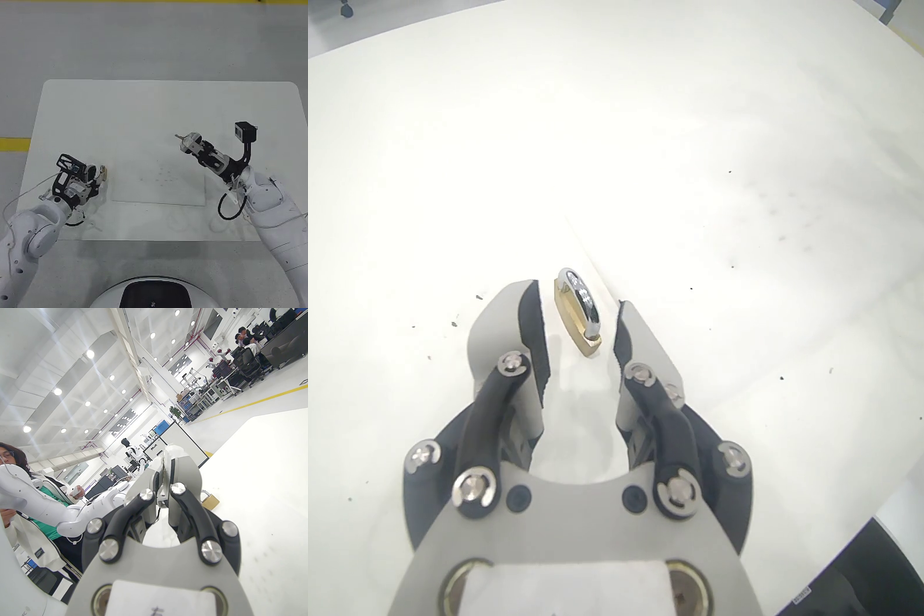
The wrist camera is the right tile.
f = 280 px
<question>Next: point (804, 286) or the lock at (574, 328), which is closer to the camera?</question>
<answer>The lock at (574, 328).</answer>
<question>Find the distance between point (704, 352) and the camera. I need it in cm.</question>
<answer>19.4 cm.</answer>
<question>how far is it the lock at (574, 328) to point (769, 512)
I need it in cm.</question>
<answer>16.2 cm.</answer>
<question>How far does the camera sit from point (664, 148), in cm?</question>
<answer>24.8 cm.</answer>
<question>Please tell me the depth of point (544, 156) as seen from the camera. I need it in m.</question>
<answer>0.225 m.</answer>
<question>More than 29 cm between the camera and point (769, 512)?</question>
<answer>No.</answer>
